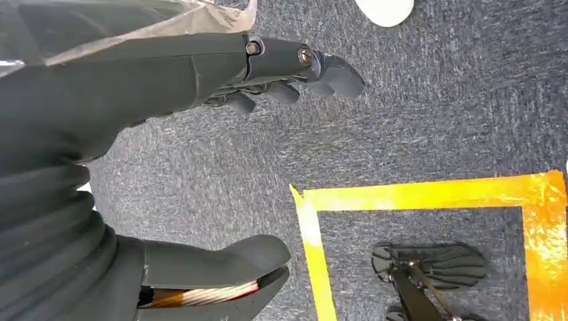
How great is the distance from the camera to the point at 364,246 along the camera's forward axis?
0.724 metres

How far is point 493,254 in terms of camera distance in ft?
1.895

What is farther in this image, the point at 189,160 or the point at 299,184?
the point at 189,160

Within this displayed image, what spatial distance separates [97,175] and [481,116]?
5.123ft

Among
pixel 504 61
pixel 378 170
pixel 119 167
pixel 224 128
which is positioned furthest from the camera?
pixel 119 167

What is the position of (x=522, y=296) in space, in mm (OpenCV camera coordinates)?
(467, 269, 567)

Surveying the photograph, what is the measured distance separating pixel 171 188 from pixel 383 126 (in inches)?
32.48

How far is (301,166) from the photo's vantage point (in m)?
0.773

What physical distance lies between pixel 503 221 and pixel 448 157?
15.9cm

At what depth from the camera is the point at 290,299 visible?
89.4 centimetres

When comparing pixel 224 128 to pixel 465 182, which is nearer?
pixel 465 182

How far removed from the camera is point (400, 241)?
0.672 m

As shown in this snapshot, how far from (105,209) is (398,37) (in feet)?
4.898

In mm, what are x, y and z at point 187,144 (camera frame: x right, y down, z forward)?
(-353, -61, 1001)

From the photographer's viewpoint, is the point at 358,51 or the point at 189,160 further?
the point at 189,160

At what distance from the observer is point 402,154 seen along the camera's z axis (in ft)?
2.063

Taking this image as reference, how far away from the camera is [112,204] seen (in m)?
1.370

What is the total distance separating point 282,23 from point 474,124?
19.28 inches

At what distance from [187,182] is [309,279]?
1.797 ft

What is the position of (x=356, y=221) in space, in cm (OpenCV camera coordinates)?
(17.0, 14.8, 72.1)

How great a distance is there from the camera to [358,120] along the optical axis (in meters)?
0.665

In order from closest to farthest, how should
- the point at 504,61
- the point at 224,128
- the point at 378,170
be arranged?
1. the point at 504,61
2. the point at 378,170
3. the point at 224,128

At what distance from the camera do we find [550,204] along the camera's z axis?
0.516 meters
